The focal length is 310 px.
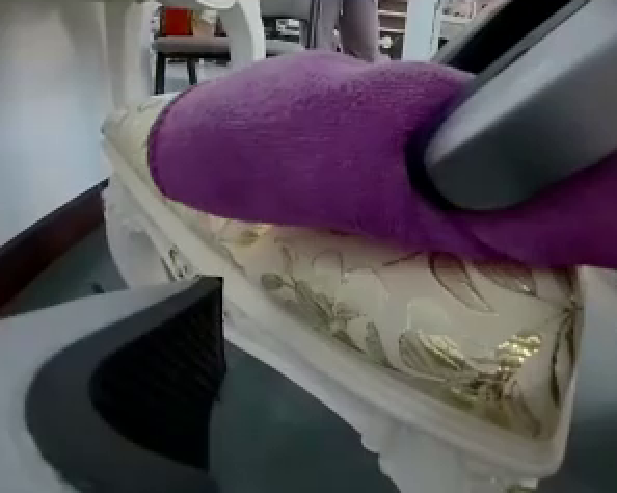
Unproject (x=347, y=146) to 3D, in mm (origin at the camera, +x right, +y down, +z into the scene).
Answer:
(10, -27, 84)

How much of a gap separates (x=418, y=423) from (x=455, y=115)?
0.093 m

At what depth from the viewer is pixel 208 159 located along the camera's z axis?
3.86 inches

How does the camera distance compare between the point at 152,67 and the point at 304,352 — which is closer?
the point at 304,352

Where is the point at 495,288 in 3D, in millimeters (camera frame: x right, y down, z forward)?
(49, 15, 80)

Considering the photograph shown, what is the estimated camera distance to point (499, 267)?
8.1cm

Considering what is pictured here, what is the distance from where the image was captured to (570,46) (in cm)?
4.7

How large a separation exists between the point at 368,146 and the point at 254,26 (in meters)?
0.642

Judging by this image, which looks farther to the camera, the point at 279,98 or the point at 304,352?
the point at 304,352

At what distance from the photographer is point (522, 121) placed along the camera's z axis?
0.189 feet

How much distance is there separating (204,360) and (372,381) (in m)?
0.048

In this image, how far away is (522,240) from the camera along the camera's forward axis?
0.277 feet

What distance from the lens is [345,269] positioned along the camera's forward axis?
0.319 ft

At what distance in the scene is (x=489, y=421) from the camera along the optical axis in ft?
0.262

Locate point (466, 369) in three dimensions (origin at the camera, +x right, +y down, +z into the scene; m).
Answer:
(0.038, 0.034, 0.078)

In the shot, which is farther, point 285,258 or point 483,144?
point 285,258

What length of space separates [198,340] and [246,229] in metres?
0.045

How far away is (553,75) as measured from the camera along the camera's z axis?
0.049m

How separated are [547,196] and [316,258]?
2.91 inches

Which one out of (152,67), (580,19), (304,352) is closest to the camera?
(580,19)

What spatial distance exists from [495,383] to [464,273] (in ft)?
0.101

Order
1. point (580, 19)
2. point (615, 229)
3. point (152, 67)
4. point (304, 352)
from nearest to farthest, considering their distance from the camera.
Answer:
point (580, 19) < point (615, 229) < point (304, 352) < point (152, 67)

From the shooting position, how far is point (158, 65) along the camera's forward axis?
34.64 inches
